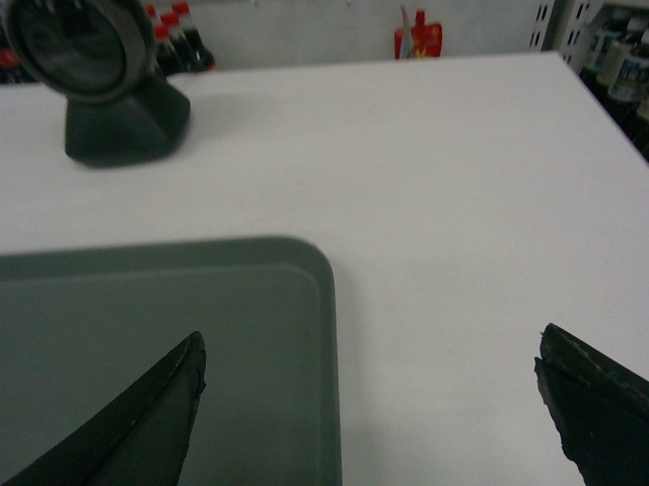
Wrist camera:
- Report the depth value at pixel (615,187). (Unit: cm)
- 29.1 centimetres.
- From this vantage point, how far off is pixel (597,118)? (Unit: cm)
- 36.0 centimetres.
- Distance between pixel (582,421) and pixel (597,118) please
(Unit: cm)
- 36.6 centimetres.
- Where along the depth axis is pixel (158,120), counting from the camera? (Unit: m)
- 0.347 metres.
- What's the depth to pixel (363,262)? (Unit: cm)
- 25.8 centimetres.
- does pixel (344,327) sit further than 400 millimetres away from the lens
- No.
